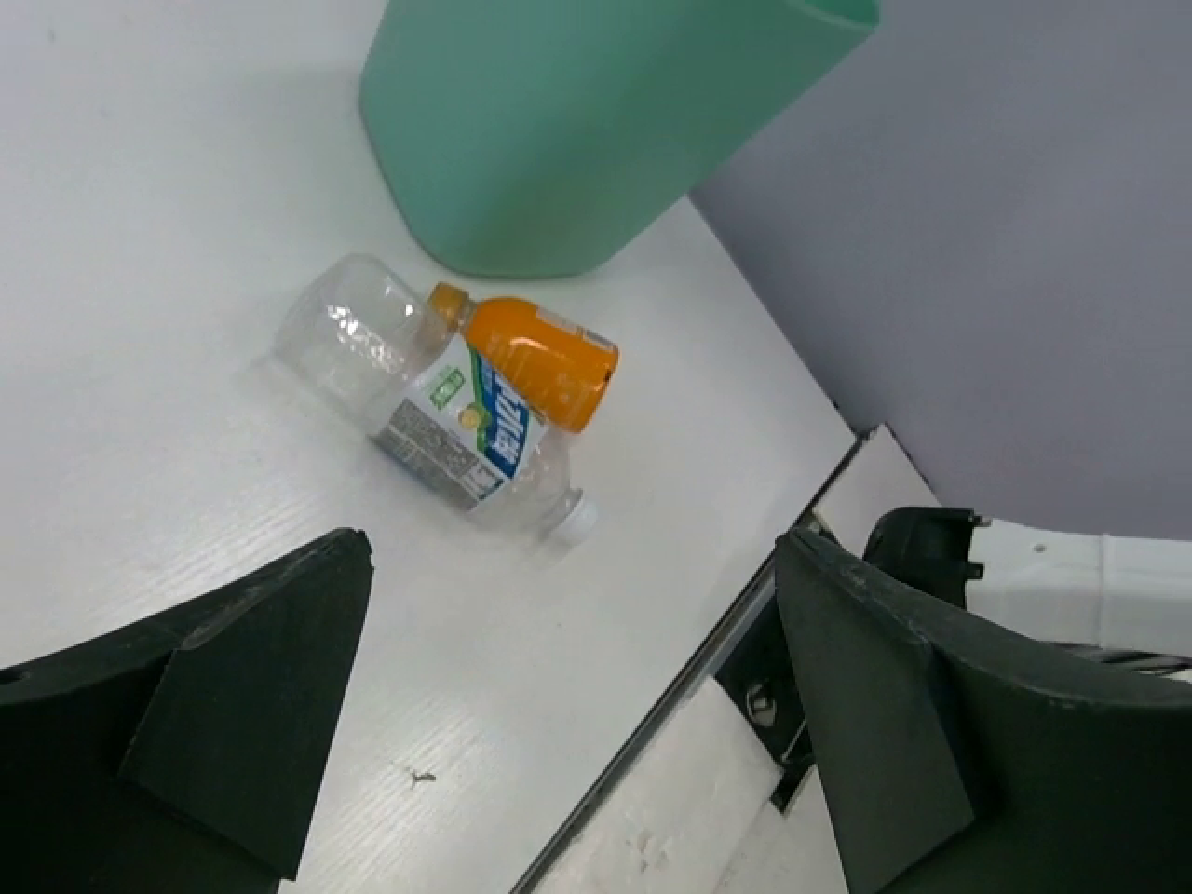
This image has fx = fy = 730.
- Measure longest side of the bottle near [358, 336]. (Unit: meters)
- about 0.194 m
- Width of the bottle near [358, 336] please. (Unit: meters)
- about 0.072 m
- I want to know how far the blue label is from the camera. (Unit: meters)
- about 0.381 m
